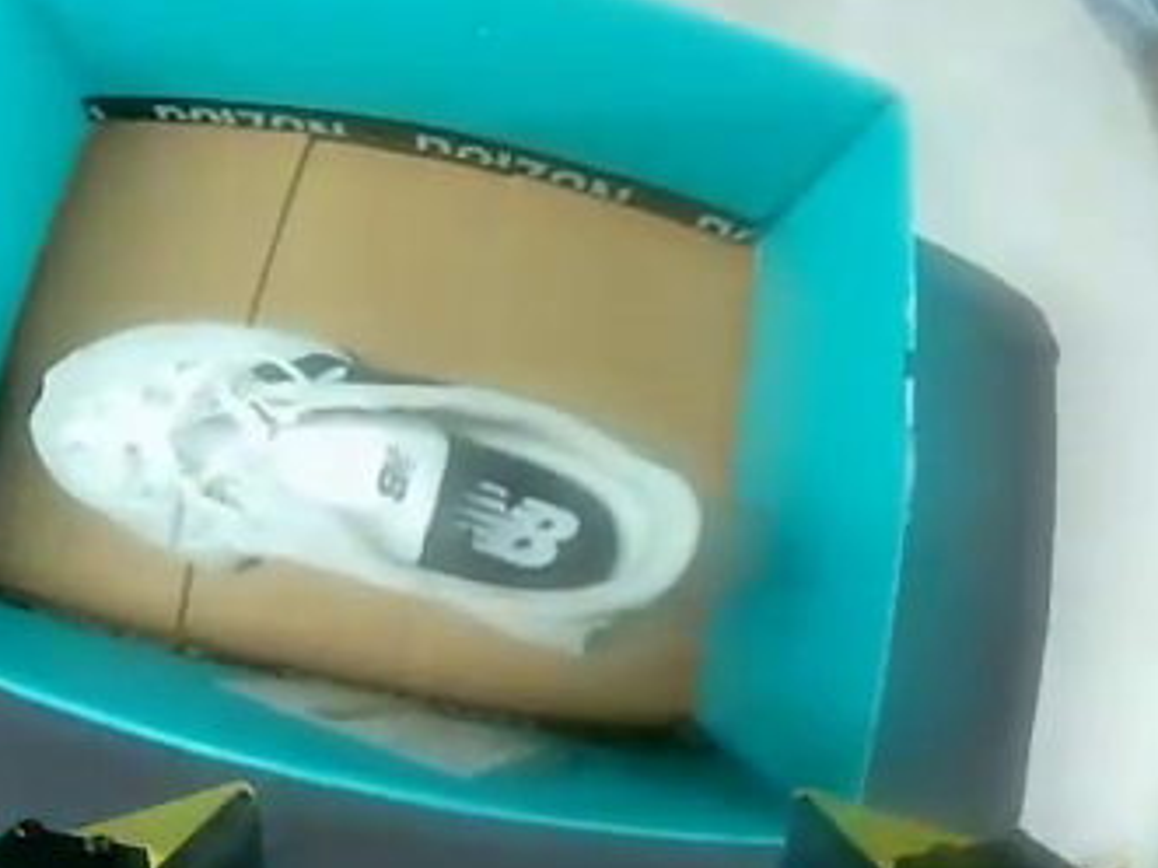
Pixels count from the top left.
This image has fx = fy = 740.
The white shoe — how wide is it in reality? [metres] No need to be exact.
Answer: 0.07 metres
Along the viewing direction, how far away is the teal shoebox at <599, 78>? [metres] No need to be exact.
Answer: 0.27 metres
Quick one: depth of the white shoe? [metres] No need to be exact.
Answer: 0.26 metres
